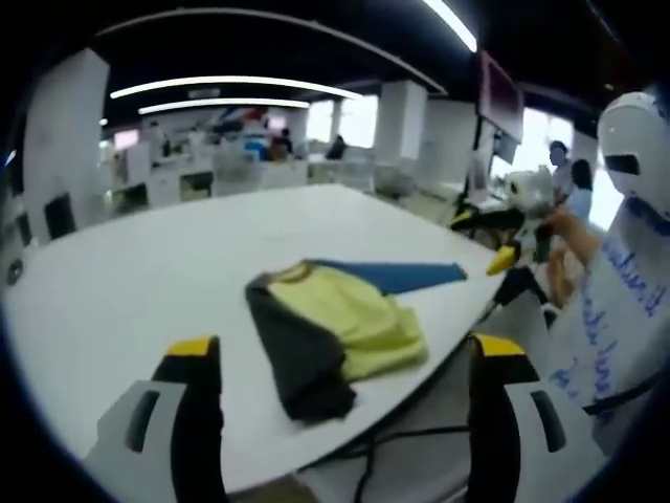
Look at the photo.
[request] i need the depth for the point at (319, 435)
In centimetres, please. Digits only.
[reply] 20.8
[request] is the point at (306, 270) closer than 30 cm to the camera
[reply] No
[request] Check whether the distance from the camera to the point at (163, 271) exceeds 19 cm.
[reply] Yes
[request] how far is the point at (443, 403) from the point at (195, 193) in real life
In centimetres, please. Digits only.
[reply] 297.5
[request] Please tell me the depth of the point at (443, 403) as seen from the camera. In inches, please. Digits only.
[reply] 10.9
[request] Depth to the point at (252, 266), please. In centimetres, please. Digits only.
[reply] 53.4
